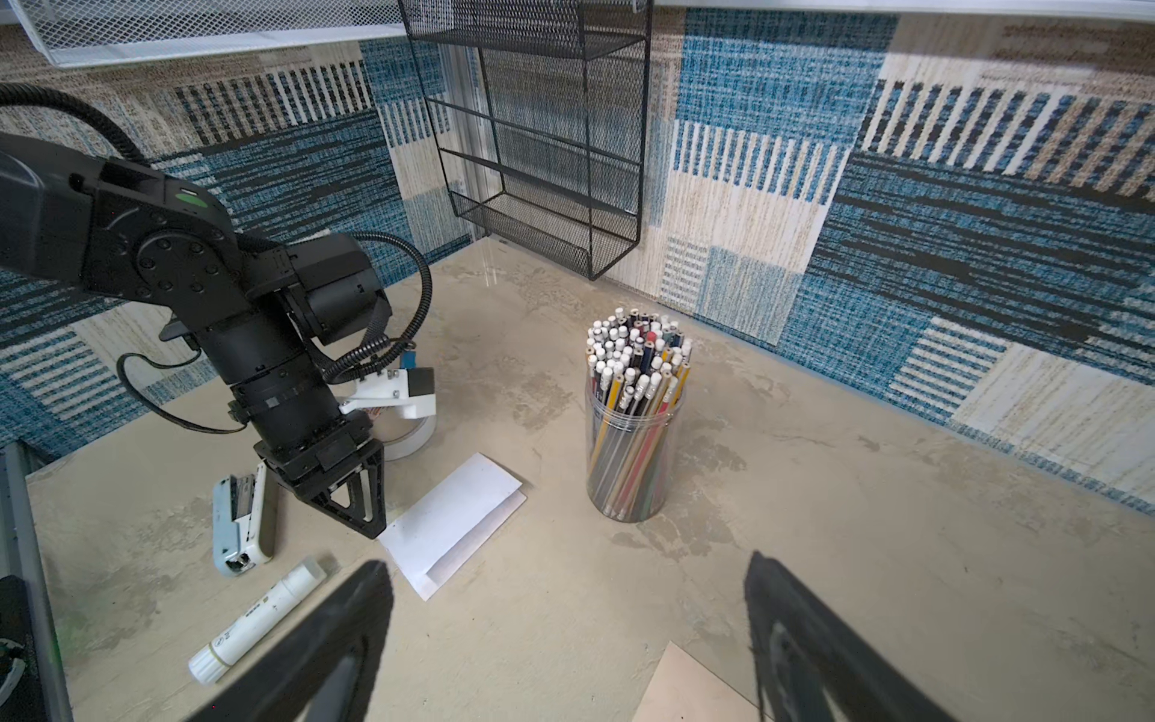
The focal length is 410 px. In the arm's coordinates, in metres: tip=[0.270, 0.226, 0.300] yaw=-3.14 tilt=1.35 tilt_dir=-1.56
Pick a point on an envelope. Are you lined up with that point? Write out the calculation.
Envelope: at (447, 524)
Spot straight below the gripper: below the picture
Offset right in the picture ~ -0.127 m
Offset up in the picture ~ 0.175 m
Picture right, in the arm's axes = (cos(yaw), sin(yaw)) = (cos(-3.14), sin(-3.14)) = (-1.000, -0.002)
Picture up, in the arm's axes = (-sin(yaw), cos(yaw)) = (0.002, -1.000)
Move = offset right * picture right + offset up * picture up = -0.127 * (-1.000, -0.002) + 0.175 * (0.002, -1.000) = (0.127, -0.175) m
New position = tip + move = (0.270, 0.226) + (0.127, -0.175) = (0.397, 0.051) m
Distance to move = sqrt(0.127**2 + (-0.175)**2) = 0.216 m
Lined up (within 0.02 m)? 0.216 >= 0.02, so no
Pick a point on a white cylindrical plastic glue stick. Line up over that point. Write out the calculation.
White cylindrical plastic glue stick: at (210, 663)
Spot straight below the gripper: below the picture
Offset right in the picture ~ -0.281 m
Offset up in the picture ~ 0.062 m
Picture right, in the arm's axes = (cos(yaw), sin(yaw)) = (cos(-3.14), sin(-3.14)) = (-1.000, -0.002)
Picture up, in the arm's axes = (-sin(yaw), cos(yaw)) = (0.002, -1.000)
Move = offset right * picture right + offset up * picture up = -0.281 * (-1.000, -0.002) + 0.062 * (0.002, -1.000) = (0.281, -0.061) m
New position = tip + move = (0.270, 0.226) + (0.281, -0.061) = (0.551, 0.165) m
Distance to move = sqrt(0.281**2 + (-0.061)**2) = 0.288 m
Already lined up (within 0.02 m)? 0.288 >= 0.02, so no
